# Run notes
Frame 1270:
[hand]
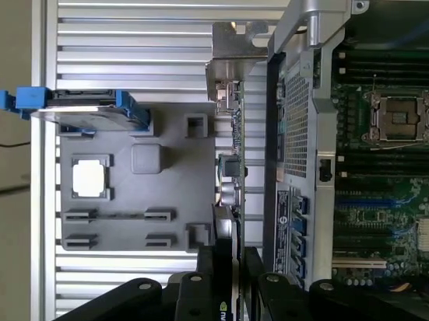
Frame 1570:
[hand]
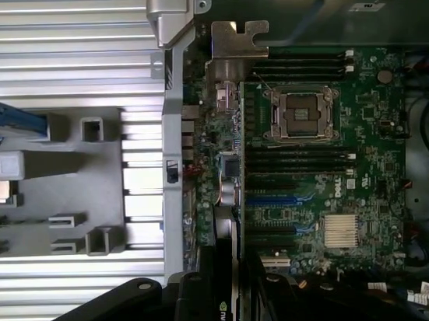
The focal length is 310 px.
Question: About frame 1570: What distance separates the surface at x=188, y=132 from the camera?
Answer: About 0.392 m

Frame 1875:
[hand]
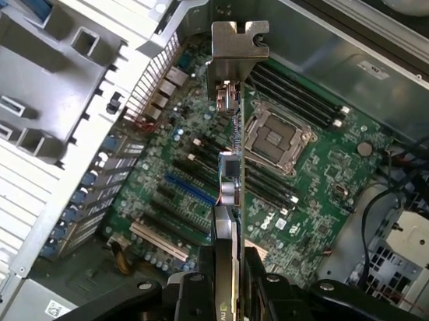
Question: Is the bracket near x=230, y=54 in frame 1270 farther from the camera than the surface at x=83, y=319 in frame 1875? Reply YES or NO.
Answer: YES

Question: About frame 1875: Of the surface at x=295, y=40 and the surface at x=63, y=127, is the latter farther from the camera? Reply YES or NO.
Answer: YES

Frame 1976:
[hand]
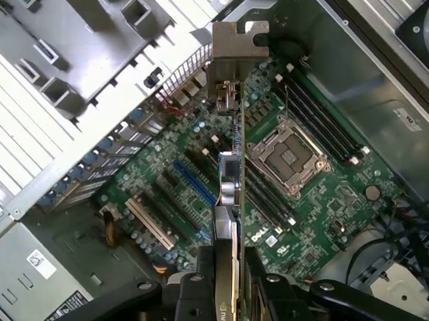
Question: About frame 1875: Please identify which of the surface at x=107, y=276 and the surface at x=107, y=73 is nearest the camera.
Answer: The surface at x=107, y=276

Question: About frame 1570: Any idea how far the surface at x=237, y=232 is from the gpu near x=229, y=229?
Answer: About 0.005 m

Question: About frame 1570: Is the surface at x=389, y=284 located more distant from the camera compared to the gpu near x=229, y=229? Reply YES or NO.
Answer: YES

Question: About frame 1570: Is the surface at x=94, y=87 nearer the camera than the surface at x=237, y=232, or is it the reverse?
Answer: The surface at x=237, y=232

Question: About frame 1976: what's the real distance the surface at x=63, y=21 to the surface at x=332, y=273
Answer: About 0.514 m

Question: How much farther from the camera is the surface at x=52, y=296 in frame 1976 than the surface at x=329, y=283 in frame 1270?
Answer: 0.156 m

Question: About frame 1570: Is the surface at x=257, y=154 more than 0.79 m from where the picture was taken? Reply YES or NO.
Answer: NO

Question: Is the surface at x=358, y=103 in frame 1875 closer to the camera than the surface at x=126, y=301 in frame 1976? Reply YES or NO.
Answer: NO

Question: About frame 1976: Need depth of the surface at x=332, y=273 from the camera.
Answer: About 0.427 m

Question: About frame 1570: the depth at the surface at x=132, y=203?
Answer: About 0.434 m

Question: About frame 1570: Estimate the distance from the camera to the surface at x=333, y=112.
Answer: About 0.416 m

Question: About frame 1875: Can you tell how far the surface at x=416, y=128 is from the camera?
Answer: About 0.373 m

